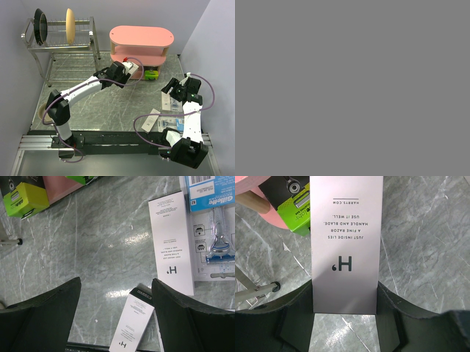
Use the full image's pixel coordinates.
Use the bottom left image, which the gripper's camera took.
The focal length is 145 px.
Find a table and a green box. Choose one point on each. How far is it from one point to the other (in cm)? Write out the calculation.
Table: pixel (115, 282), depth ≈ 34.0 cm
Green box: pixel (23, 196), depth ≈ 32.3 cm
Offset in the image plane ≈ 28.6 cm
Depth offset = 34.0 - 32.3 = 1.7 cm
Distance = sqrt(offset in the image plane^2 + depth offset^2) = sqrt(28.6^2 + 1.7^2) = 28.7 cm
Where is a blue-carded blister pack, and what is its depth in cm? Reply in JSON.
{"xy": [215, 212], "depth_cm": 21.6}
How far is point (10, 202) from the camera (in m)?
0.35
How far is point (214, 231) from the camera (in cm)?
23.2
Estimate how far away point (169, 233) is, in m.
0.23
